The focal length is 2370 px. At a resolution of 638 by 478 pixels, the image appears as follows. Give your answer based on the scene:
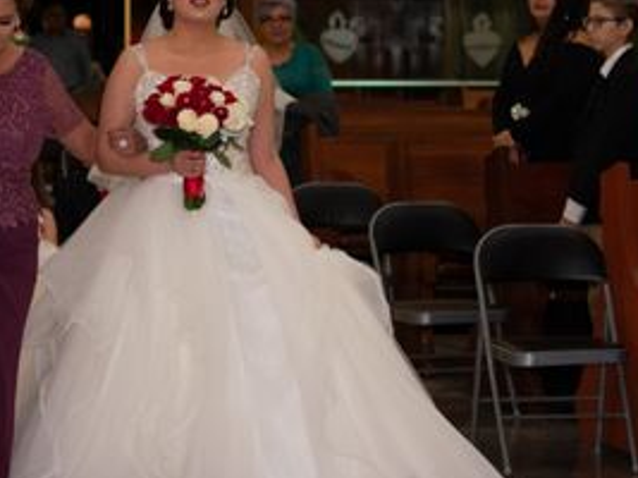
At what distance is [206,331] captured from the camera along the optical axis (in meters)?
6.21

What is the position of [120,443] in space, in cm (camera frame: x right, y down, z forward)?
(-51, 52, 608)

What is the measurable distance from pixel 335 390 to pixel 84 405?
0.65m

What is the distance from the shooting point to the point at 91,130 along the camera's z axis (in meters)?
6.50

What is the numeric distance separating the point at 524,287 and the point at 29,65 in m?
3.43

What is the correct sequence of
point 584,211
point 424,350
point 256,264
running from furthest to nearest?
point 424,350 > point 584,211 > point 256,264

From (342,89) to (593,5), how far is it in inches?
617

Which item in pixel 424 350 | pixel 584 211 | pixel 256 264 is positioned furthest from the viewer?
pixel 424 350

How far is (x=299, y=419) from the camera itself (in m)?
6.12

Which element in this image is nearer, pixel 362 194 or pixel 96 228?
pixel 96 228

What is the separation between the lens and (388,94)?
79.0 ft

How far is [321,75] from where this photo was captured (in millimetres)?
11211

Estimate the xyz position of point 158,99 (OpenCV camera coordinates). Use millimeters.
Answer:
(-430, -375, 6343)

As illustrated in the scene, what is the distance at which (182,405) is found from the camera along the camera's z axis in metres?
6.12

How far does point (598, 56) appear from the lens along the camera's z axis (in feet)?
30.4

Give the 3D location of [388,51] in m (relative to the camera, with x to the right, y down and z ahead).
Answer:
(0.71, -1.91, 24.14)

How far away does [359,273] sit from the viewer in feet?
21.5

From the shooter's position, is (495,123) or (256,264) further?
(495,123)

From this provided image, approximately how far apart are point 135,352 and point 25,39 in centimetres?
87

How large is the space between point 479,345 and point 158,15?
6.26 ft

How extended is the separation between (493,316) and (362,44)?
16.0 meters

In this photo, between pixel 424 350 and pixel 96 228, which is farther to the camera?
pixel 424 350

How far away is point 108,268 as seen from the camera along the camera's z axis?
637cm
